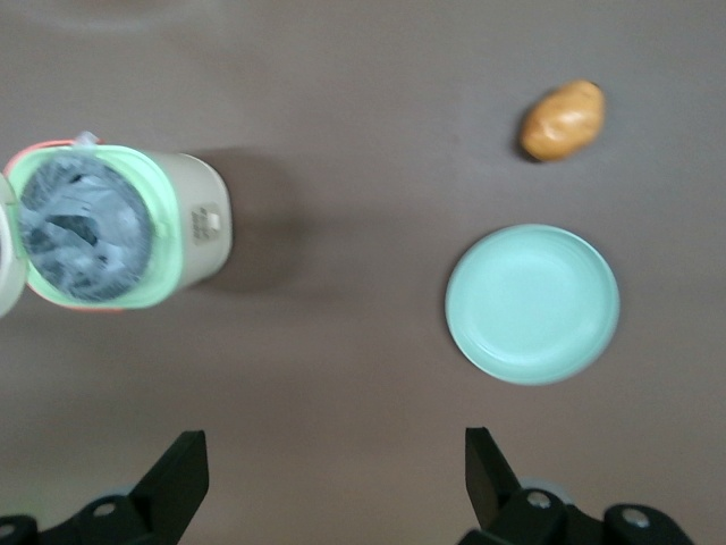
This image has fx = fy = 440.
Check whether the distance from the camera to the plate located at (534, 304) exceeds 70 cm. no
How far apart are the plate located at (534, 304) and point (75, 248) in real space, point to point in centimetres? 50.3
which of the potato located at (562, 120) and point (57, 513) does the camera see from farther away point (57, 513)
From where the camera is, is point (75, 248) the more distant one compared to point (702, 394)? no
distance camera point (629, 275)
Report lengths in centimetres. 52.7
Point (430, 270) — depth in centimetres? 55.8
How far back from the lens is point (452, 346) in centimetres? 57.5
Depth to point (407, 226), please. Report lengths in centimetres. 55.0
